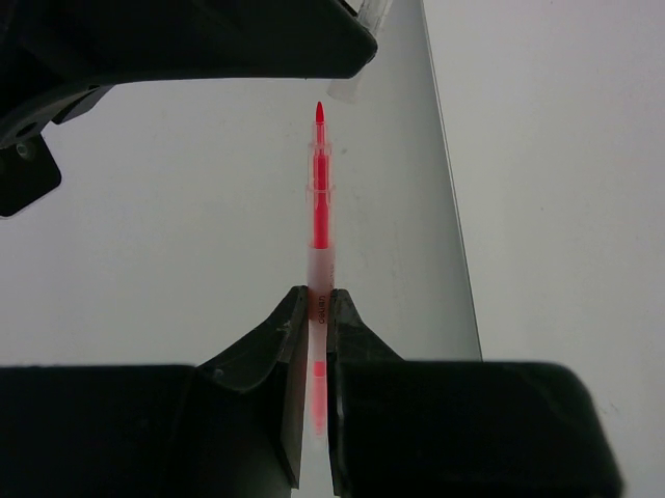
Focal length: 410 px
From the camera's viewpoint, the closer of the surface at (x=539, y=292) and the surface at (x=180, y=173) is the surface at (x=539, y=292).
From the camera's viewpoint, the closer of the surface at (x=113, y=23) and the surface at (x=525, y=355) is the surface at (x=113, y=23).
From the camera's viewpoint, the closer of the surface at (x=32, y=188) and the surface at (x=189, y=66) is the surface at (x=189, y=66).
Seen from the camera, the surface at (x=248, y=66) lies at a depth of 11.8 cm.
